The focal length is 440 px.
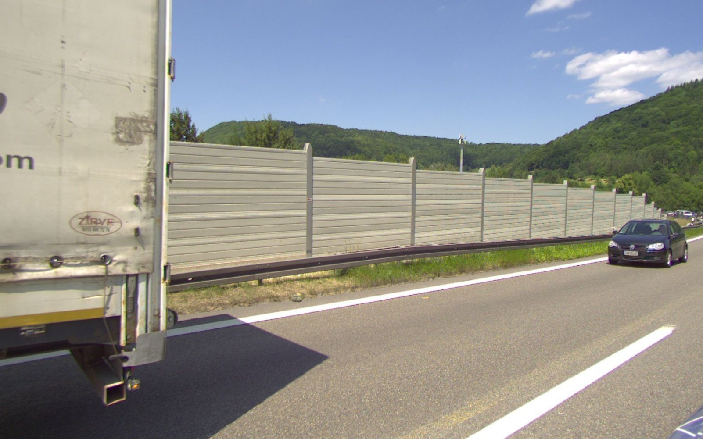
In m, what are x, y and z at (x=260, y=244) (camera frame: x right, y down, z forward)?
(-2.14, 0.57, 10.22)

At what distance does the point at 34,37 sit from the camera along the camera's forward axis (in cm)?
213

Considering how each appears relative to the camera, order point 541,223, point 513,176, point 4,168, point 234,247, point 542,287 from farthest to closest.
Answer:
point 541,223, point 513,176, point 234,247, point 542,287, point 4,168

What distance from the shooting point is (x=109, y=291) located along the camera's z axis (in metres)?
6.45

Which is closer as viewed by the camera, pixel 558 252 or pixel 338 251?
pixel 338 251

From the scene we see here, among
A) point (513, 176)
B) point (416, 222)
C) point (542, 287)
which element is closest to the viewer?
point (542, 287)

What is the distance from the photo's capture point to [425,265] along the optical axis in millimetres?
10757

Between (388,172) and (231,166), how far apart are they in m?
4.96

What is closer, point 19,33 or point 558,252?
point 19,33

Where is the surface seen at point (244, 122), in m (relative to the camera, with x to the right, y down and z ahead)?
(-9.48, -8.23, 38.12)

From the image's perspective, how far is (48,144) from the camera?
7.22ft

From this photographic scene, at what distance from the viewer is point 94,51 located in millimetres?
2307

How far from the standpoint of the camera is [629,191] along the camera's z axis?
95.4 ft

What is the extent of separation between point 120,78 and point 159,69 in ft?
0.79

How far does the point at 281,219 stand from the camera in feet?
34.5

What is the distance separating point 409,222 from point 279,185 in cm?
483

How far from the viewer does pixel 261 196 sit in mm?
10133

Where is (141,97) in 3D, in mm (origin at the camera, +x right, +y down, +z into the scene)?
(-1231, -689, 2506)

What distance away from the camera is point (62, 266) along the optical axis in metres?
2.23

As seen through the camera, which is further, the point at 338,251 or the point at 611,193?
the point at 611,193

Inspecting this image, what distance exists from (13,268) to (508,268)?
12.0 meters

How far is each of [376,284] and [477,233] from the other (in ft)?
26.8

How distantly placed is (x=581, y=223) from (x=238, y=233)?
19.8 m
